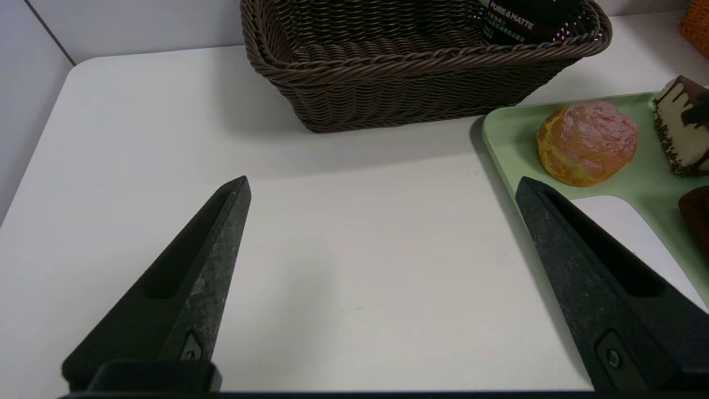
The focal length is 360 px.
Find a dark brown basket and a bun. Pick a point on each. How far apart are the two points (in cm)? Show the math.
Dark brown basket: pixel (410, 72), depth ≈ 25.8 cm
Bun: pixel (587, 141), depth ≈ 28.4 cm
Offset in the image plane ≈ 15.3 cm
Depth offset = 28.4 − 25.8 = 2.6 cm
Distance = √(offset in the image plane² + depth offset²) = √(15.3² + 2.6²) = 15.5 cm
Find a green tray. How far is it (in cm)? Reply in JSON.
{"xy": [501, 144], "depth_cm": 34.0}
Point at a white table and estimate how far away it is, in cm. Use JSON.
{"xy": [343, 266], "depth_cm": 27.5}
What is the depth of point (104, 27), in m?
0.393
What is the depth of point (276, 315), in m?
0.254
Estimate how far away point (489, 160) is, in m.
0.333
